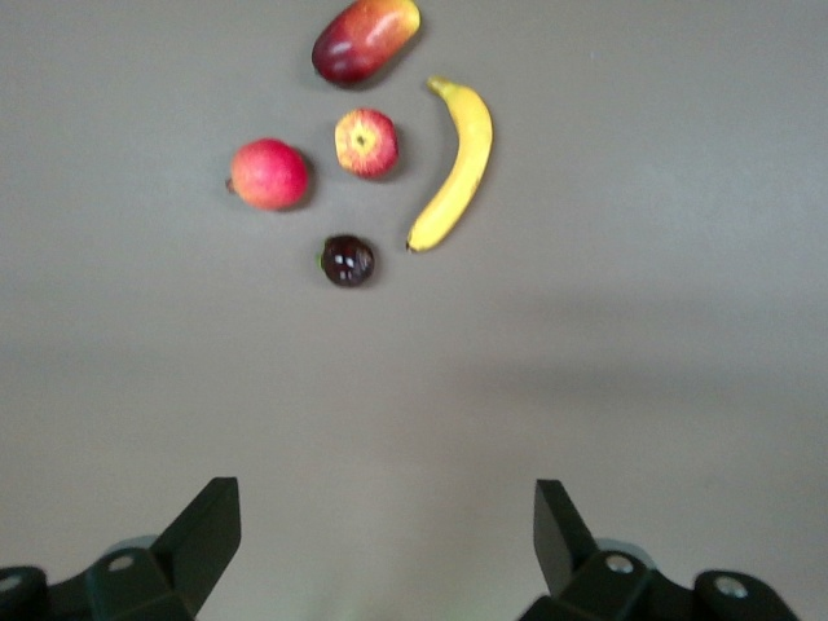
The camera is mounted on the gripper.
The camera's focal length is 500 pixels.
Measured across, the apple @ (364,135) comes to 6.2 cm.
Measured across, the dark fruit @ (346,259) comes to 5.9 cm.
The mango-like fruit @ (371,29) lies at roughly 50.1 cm from the camera.
